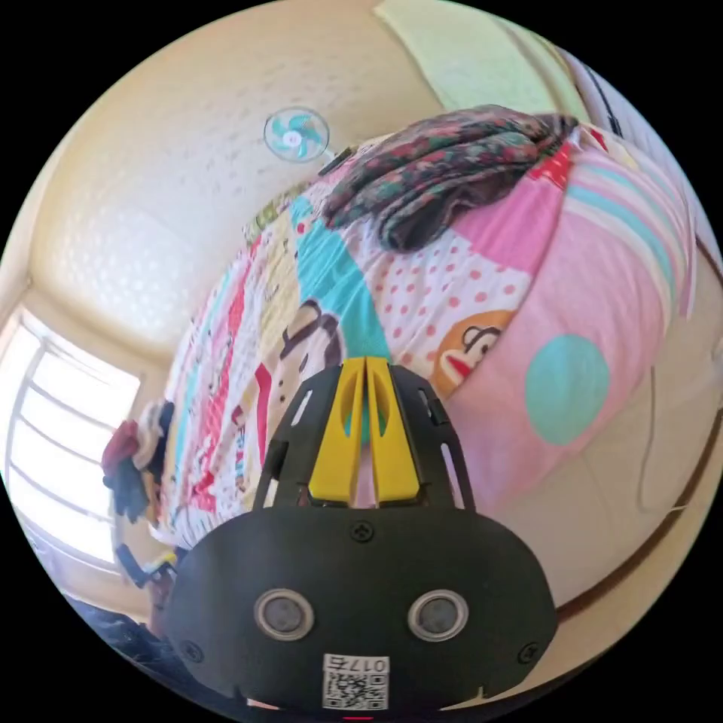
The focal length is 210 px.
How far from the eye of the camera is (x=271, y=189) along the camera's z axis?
3.777 ft

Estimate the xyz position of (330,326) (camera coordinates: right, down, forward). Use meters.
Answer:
(-0.049, -0.060, 0.308)

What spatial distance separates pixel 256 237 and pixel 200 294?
0.90 m

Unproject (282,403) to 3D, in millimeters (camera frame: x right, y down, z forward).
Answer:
(-124, 55, 308)

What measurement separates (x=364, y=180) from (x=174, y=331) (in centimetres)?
250.0

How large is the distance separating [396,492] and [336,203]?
0.39m

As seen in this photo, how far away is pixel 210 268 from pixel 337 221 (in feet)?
6.04

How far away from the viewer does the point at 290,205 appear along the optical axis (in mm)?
1075

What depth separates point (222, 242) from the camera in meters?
1.33

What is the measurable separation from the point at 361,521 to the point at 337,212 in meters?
0.39

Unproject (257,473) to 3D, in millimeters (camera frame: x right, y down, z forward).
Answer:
(-159, 160, 273)

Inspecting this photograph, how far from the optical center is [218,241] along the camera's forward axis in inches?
51.62

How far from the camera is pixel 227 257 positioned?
4.752 ft

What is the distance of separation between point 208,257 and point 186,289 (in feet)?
1.36

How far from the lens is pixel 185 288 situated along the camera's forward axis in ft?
4.83

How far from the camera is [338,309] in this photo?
30.8 centimetres

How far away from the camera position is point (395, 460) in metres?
0.07

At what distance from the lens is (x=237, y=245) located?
140.1 cm
